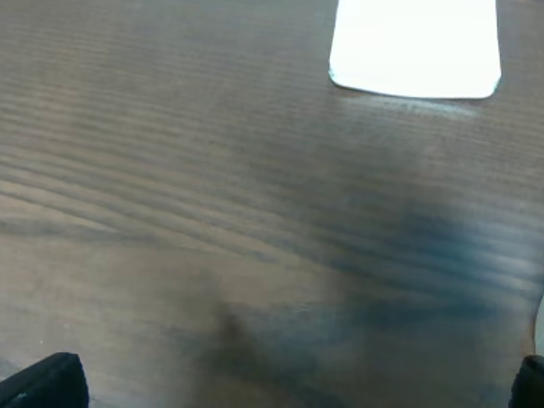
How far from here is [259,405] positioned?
164 millimetres

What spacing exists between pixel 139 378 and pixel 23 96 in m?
0.163

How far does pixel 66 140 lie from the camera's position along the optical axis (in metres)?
0.231

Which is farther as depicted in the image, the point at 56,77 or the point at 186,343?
the point at 56,77

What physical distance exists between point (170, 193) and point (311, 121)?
0.243 feet

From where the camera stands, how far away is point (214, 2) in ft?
0.887

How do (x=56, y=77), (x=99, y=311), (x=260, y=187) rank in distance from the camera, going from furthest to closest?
(x=56, y=77), (x=260, y=187), (x=99, y=311)

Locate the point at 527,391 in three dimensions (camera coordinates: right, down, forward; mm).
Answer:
(50, 36, 86)

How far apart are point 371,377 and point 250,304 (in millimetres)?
53

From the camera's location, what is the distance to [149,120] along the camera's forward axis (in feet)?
0.762

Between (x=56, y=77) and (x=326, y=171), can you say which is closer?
(x=326, y=171)

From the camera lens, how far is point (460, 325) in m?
0.170

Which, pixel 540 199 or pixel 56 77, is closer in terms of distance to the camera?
pixel 540 199

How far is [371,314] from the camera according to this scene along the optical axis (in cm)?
17.5

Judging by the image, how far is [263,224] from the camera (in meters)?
0.198

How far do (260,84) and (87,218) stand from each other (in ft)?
0.344

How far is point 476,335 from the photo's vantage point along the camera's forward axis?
168 millimetres

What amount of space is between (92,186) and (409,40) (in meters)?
0.163

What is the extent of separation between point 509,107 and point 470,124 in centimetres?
2.2

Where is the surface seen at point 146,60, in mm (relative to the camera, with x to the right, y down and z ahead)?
(-66, -76, 252)

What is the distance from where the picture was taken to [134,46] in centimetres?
25.8

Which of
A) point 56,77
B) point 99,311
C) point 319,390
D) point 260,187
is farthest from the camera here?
point 56,77

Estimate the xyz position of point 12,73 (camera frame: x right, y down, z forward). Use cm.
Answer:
(-13.9, -7.0, 25.7)
